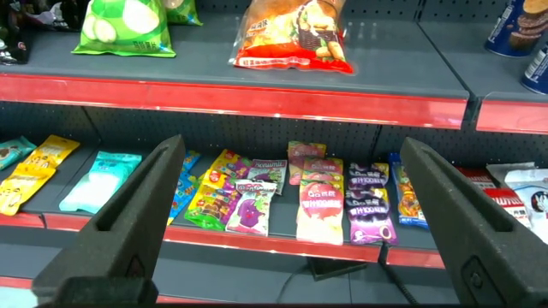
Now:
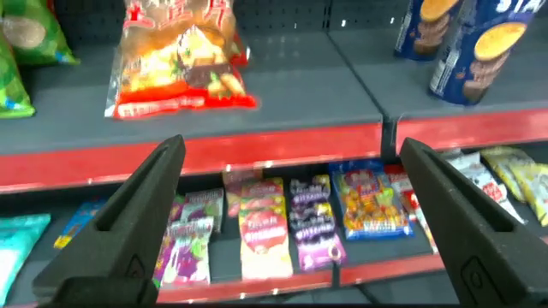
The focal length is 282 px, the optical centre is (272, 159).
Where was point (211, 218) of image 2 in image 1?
[273, 182]
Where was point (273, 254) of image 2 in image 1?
[327, 223]
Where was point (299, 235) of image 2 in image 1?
[353, 211]
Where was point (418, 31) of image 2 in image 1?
[517, 23]
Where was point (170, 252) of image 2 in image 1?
[236, 203]
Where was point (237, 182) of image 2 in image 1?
[300, 157]
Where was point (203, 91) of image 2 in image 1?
[311, 53]
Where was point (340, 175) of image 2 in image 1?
[400, 166]
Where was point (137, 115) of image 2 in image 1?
[253, 66]
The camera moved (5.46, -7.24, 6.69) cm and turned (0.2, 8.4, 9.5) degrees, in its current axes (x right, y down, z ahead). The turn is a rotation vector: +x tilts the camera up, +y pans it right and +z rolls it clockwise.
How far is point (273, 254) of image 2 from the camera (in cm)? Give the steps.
In image 1: (327, 223)
Lens distortion: small
With the camera's turn undone = (327, 223) rotated by (-0.2, -8.4, -9.5) degrees = (295, 216)
Shift in y = 216 − 254 = -38 px
Pixels from centre = 216 − 159 = 57 px
Depth = (focal length × move down − pixels from centre × move ahead) ÷ shift = (282 × (-7.24) − 57 × 6.69) ÷ (-38) = (-2041.68 − 381.33) ÷ (-38) = -2423.01 ÷ (-38) = 63.8 cm
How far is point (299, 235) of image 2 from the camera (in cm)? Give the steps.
In image 1: (353, 211)
Lens distortion: small
With the camera's turn undone = (353, 211) rotated by (-0.2, -8.4, -9.5) degrees = (317, 200)
Shift in y = 200 − 235 = -35 px
Pixels from centre = 200 − 159 = 41 px
Depth = (focal length × move down − pixels from centre × move ahead) ÷ shift = (282 × (-7.24) − 41 × 6.69) ÷ (-35) = (-2041.68 − 274.29) ÷ (-35) = -2315.97 ÷ (-35) = 66.2 cm
